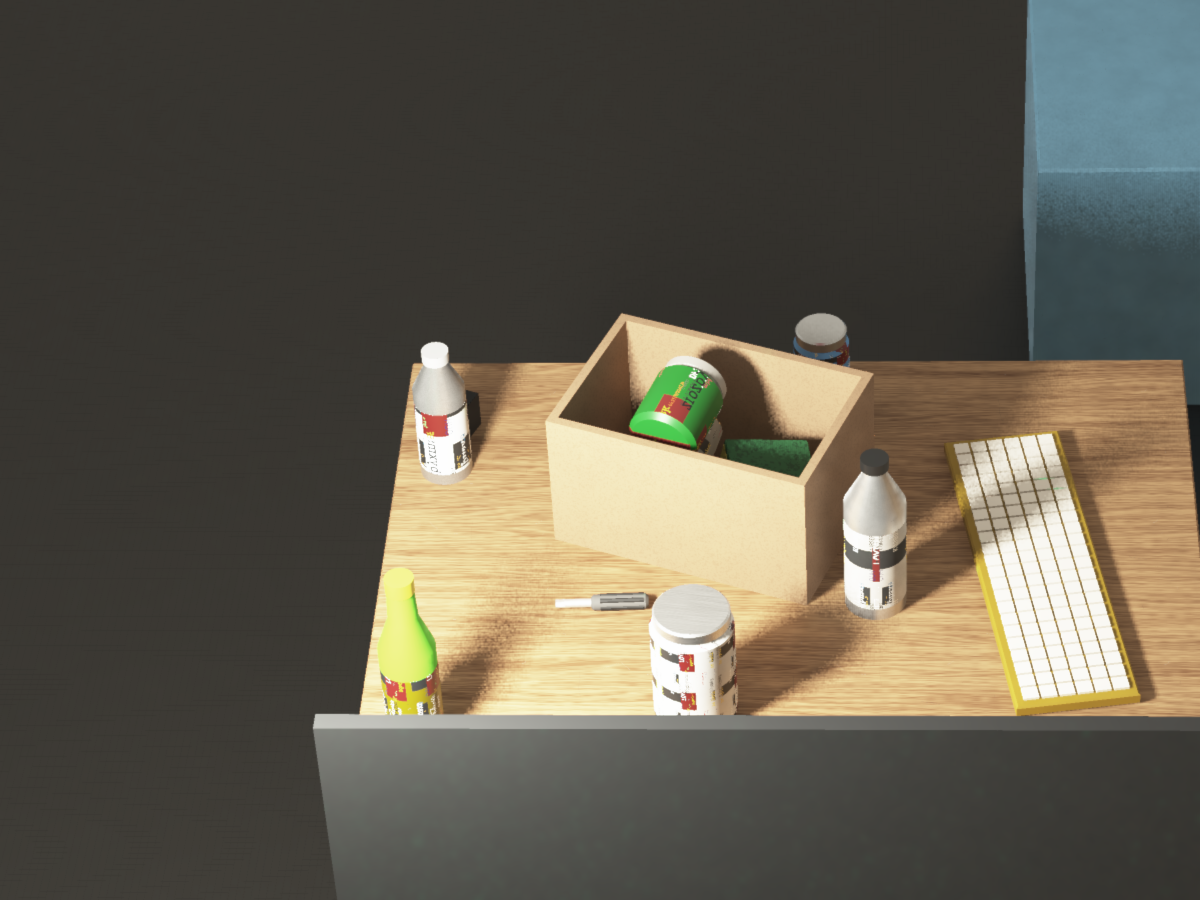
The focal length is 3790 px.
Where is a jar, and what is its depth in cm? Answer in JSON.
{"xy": [693, 652], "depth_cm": 385.8}
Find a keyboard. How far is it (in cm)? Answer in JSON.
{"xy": [1040, 574], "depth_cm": 407.9}
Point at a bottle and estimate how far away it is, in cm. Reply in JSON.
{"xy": [441, 418], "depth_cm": 420.8}
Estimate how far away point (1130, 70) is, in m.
5.36
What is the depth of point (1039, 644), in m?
4.00
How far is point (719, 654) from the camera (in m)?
3.87
